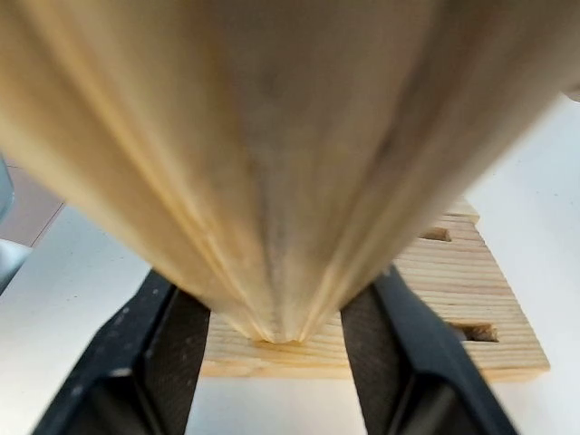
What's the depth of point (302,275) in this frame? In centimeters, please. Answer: Its depth is about 6.3 cm.
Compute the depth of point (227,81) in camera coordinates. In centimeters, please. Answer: I'd estimate 3.8 cm.
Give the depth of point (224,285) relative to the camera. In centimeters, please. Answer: That's 6.7 cm.
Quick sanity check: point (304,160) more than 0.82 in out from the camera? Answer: Yes
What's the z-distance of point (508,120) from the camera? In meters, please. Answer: Looks like 0.045 m.
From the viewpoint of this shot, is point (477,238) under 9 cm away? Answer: No
